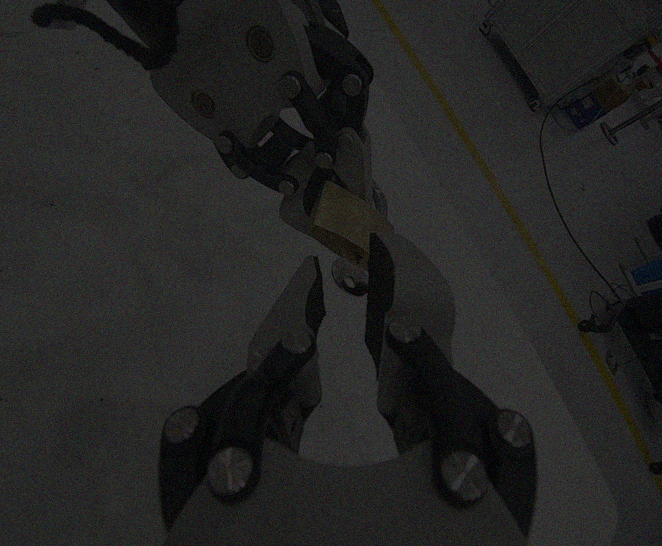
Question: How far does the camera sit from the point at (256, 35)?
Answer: 11.1 centimeters.

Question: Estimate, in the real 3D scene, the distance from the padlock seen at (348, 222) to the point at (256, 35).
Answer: 8.6 centimeters.

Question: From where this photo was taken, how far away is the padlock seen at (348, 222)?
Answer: 15.4 centimeters.

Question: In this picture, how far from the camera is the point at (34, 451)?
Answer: 19.2 centimeters.

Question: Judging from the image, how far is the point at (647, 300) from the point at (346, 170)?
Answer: 223.3 centimeters.

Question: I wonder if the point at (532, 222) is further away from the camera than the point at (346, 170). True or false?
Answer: True.

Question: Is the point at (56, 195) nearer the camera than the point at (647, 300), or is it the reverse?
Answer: The point at (56, 195).

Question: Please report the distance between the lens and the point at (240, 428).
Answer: 7.0 centimeters.

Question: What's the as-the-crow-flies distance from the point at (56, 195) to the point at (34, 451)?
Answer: 18.4 centimeters.

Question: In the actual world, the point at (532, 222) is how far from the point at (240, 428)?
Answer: 224.2 centimeters.

